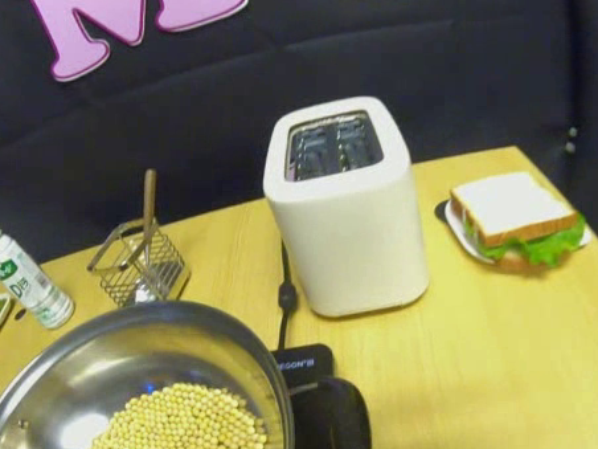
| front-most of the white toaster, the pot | pot |
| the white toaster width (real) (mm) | 116 |
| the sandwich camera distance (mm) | 357 |
